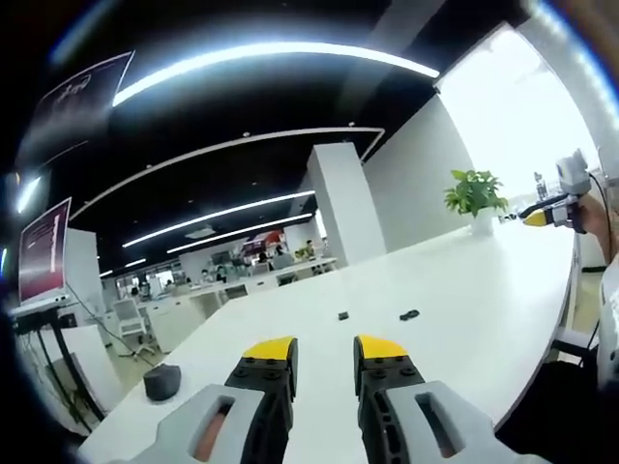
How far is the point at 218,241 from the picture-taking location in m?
4.808

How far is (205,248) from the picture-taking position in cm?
473.4

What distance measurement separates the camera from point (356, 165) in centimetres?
336.5

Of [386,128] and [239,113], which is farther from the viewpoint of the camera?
[386,128]

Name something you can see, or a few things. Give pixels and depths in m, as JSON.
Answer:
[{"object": "white table", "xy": [464, 290], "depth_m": 0.301}, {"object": "potted plant", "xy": [474, 192], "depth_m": 0.789}]

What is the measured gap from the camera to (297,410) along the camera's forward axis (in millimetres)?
151

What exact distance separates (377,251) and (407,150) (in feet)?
5.713

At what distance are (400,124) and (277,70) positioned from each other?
7.329 feet

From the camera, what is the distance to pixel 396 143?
118.40 inches

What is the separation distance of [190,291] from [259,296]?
2.079 meters

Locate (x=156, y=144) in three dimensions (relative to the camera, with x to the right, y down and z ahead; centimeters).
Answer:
(-233.7, -142.2, 197.9)

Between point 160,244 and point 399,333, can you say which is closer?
point 399,333

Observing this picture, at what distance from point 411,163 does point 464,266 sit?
2.946 meters

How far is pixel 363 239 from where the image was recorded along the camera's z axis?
126.46 inches

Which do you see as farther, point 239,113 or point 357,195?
point 357,195

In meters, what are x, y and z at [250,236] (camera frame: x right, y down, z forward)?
(-1.715, -0.180, 4.979)

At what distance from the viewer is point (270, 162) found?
11.302ft

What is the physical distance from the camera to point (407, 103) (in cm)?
229.4
